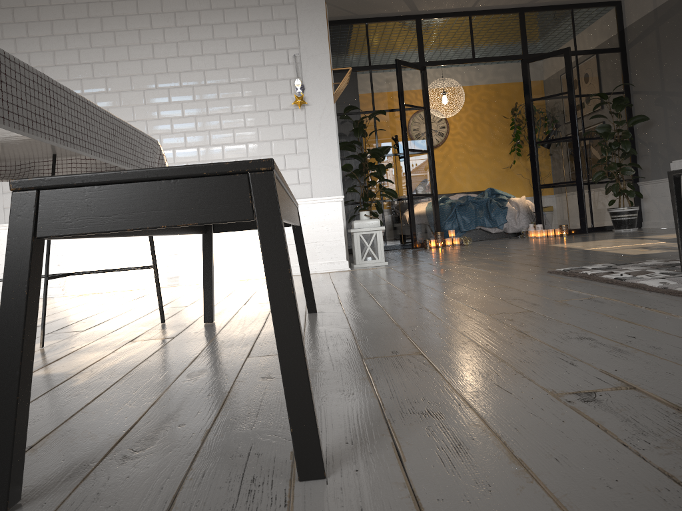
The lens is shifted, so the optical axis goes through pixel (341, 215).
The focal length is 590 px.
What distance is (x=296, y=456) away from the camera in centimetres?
81

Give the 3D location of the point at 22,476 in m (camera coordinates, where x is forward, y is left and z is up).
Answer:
(0.83, 0.45, -0.37)

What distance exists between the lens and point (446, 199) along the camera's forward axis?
8471 millimetres

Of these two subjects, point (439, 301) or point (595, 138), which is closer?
point (439, 301)

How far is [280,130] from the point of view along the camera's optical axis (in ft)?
15.3

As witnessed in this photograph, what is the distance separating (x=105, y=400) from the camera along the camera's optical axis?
133 cm

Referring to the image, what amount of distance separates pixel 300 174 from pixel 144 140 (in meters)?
2.41

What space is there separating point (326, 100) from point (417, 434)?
3958mm

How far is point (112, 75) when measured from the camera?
15.1 feet

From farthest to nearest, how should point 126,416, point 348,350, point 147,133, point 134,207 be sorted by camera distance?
1. point 147,133
2. point 348,350
3. point 126,416
4. point 134,207

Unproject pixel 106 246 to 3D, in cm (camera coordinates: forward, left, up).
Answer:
(460, 183, -24)

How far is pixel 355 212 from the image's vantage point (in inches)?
295

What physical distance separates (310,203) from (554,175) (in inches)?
160

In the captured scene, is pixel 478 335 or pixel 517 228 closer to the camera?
pixel 478 335

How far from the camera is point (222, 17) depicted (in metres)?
4.67

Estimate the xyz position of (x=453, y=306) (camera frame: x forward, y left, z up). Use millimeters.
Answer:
(2306, -442, -357)

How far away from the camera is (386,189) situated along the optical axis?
704 cm

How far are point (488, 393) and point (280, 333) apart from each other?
505 mm

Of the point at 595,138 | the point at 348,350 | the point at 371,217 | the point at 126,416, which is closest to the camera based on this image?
the point at 126,416

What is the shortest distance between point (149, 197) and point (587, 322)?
139 cm

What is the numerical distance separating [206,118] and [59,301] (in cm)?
172

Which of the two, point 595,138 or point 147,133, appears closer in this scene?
point 147,133

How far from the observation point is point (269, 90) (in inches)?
184
